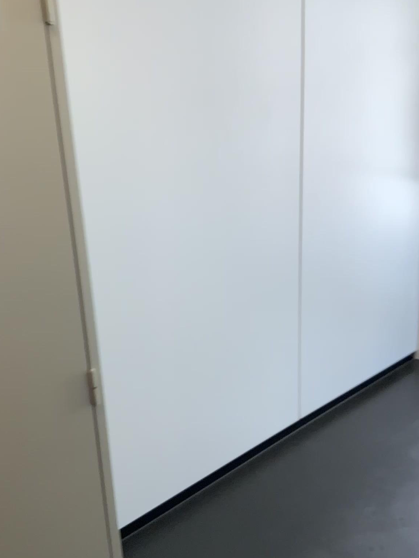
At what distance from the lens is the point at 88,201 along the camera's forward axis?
1.79m

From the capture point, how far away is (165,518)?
2.28 meters

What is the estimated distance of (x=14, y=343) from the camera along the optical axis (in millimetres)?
1184

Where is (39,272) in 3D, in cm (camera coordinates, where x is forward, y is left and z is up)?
(119, 35, 1)

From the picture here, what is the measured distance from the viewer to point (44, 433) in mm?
1277

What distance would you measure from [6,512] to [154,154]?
1.19m

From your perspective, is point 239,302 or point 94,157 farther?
point 239,302

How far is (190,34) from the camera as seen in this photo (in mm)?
1968

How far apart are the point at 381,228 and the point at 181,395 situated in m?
1.46

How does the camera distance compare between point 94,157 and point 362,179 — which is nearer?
point 94,157

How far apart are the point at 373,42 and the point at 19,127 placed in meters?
2.09

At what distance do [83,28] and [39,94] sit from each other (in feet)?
2.05

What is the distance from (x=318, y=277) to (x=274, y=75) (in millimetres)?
940

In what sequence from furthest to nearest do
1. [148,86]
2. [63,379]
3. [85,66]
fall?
[148,86], [85,66], [63,379]

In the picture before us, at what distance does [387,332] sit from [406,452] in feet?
2.78

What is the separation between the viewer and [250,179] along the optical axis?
2.30m

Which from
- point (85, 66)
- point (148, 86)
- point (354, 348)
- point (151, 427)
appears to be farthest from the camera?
point (354, 348)

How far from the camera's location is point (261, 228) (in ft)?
7.88

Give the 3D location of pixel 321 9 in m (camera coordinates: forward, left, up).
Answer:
(2.39, -0.45, 1.08)

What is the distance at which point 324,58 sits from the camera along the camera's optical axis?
248 centimetres

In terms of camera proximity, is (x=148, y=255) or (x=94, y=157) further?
(x=148, y=255)

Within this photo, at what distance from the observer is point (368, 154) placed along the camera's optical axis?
2.84 metres

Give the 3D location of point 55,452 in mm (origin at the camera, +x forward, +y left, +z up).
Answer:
(1307, 344, -390)
